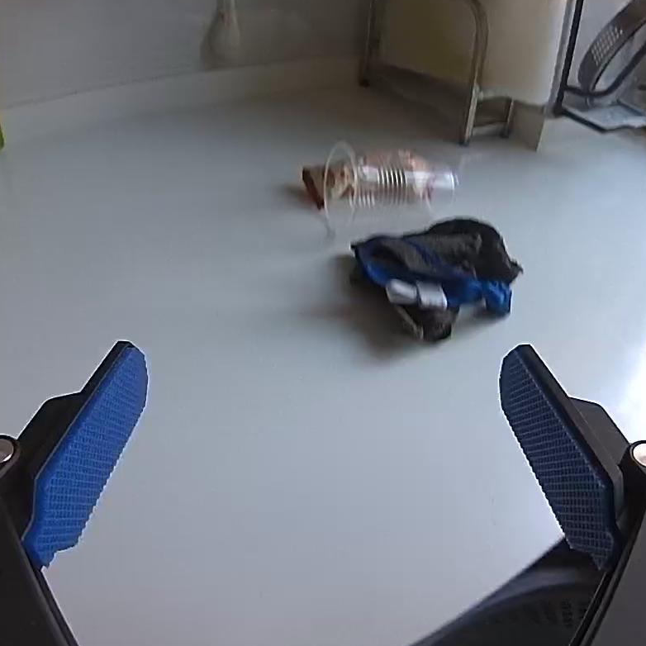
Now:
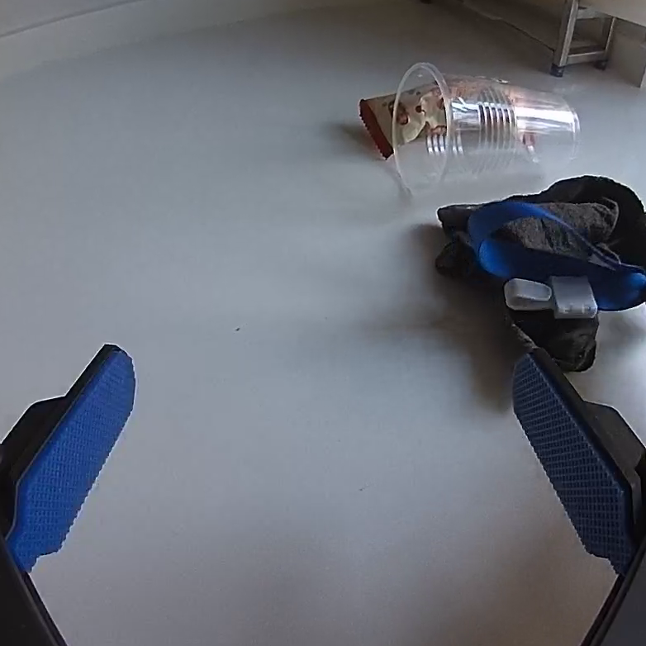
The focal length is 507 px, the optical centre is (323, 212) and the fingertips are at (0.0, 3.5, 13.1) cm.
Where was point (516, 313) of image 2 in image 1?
[400, 307]
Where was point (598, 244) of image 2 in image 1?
[461, 262]
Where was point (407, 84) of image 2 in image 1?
[334, 157]
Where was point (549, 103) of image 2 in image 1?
[438, 168]
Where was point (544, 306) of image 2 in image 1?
[413, 301]
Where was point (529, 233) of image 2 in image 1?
[409, 256]
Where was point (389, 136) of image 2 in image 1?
[322, 194]
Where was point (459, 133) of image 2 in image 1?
[372, 191]
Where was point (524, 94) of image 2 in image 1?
[423, 162]
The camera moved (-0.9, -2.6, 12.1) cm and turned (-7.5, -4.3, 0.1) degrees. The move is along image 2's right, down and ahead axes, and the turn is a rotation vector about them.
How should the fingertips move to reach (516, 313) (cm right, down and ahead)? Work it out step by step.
Match in image 1: (400, 307)
Lens distortion: too large to triangulate
Estimated depth ≈ 18.5 cm
Right of the camera ≈ 7.5 cm
Down from the camera ≈ 3.9 cm
Offset = (right, down, depth) − fingertips = (7.5, 3.9, 18.5) − (0.0, 3.5, 13.1) = (7.5, 0.4, 5.4) cm
Between the fingers? no
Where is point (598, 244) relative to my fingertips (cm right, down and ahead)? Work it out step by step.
Match in image 1: (461, 262)
Lens distortion: too large to triangulate
Estimated depth ≈ 21.3 cm
Right of the camera ≈ 12.9 cm
Down from the camera ≈ 1.5 cm
Offset = (right, down, depth) − fingertips = (12.9, 1.5, 21.3) − (0.0, 3.5, 13.1) = (12.9, -2.0, 8.2) cm
Between the fingers? no
